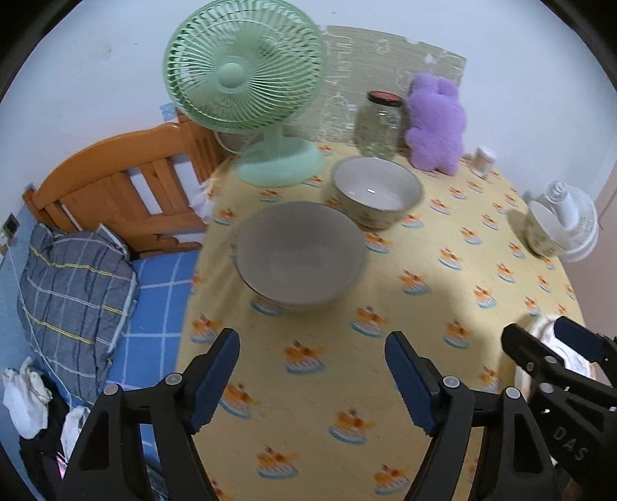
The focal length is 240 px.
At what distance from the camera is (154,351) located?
49.2 centimetres

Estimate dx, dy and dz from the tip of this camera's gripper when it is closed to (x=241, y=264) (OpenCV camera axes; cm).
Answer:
(-6.3, -3.9, 7.8)

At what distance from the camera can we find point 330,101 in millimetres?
405

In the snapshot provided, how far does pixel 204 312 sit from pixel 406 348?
22.8 cm

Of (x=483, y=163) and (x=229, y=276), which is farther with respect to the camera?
(x=483, y=163)

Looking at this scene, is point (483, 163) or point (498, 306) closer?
point (498, 306)

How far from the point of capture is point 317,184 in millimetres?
383

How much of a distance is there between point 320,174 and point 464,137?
0.41 m

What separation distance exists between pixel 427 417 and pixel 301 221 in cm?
22.5

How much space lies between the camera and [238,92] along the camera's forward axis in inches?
8.31

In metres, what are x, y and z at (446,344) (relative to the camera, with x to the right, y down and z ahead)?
(0.155, 0.086, 0.231)

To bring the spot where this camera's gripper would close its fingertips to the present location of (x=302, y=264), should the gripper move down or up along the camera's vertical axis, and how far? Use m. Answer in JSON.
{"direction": "up", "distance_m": 0.040}

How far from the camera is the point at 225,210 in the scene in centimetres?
34.4

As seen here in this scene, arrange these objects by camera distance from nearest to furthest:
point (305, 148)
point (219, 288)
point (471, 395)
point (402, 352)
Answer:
1. point (471, 395)
2. point (402, 352)
3. point (219, 288)
4. point (305, 148)

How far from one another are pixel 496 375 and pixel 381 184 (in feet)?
1.02

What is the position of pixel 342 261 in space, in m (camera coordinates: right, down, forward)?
(0.032, -0.008, 0.239)

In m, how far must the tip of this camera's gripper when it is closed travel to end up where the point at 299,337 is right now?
0.12

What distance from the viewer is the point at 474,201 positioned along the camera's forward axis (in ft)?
1.24

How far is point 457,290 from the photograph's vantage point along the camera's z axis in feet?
0.89

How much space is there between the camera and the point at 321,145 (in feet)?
1.52

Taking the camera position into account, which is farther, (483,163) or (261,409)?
(483,163)

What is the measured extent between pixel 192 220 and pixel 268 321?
20.66 inches

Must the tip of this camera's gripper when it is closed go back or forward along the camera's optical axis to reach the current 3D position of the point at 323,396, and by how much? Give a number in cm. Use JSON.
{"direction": "forward", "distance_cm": 7.5}

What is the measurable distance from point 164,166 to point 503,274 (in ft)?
2.43

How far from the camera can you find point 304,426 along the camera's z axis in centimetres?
18.8

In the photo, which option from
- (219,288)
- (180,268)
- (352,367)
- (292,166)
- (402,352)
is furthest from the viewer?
(180,268)

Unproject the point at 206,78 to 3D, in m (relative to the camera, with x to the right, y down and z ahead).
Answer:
(-0.124, -0.225, 0.191)
